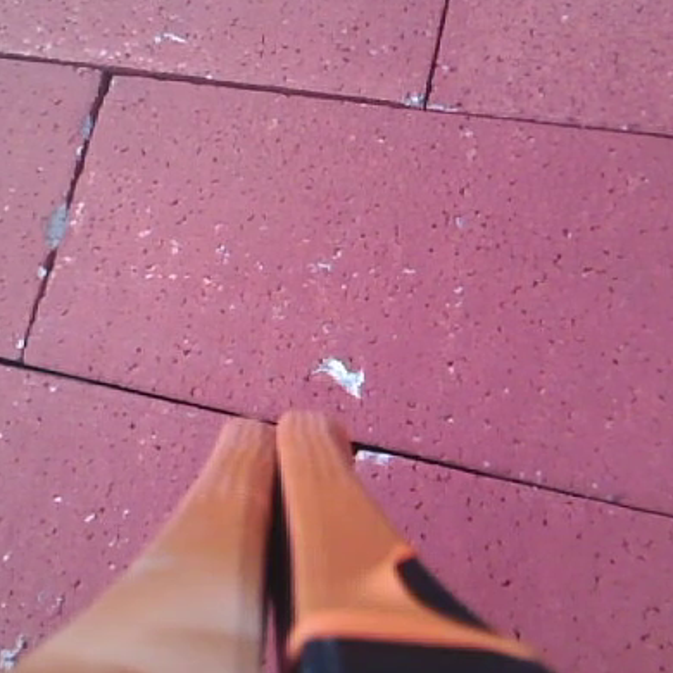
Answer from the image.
Question: For alignment with the red brick at [537, 290], what lateral step should the arm take (cm)? Format: JSON Use signs: + is left.
Answer: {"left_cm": -8.4}

Question: Project the fingertip-to-red brick at [537, 290] vector onto the approach axis: how long is it (cm)? Format: JSON
Answer: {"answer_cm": 15.2}

